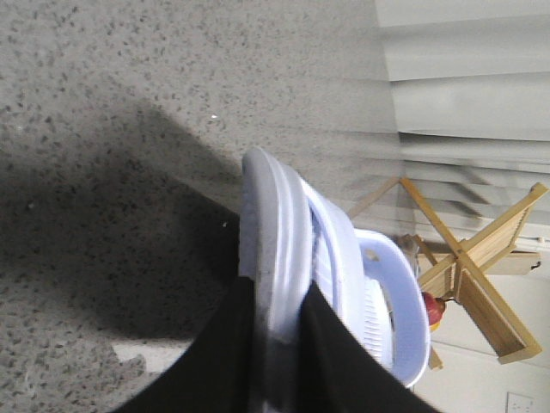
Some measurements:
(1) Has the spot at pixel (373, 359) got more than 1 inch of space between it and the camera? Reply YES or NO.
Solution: YES
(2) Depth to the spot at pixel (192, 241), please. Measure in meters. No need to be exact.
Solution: About 0.22 meters from the camera.
